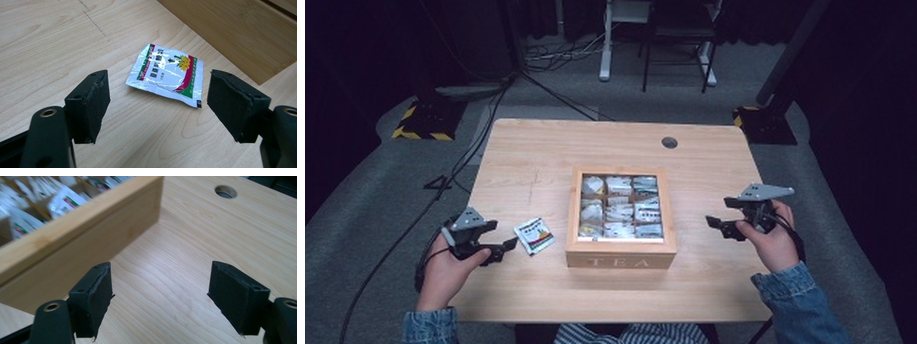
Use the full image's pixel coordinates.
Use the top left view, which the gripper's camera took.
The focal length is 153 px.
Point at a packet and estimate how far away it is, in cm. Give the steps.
Position in the image: (166, 74)
Edge pixels: (135, 62), (202, 83)
Size in the image = √((202 − 135)² + (83 − 62)²) = 70 px
Actual size ≈ 8.1 cm
Depth = focal length × actual size ÷ size in the image = 153 × 8.1 ÷ 70 = 17.7 cm
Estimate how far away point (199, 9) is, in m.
0.199
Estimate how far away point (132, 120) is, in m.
0.152
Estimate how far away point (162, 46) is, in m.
0.203
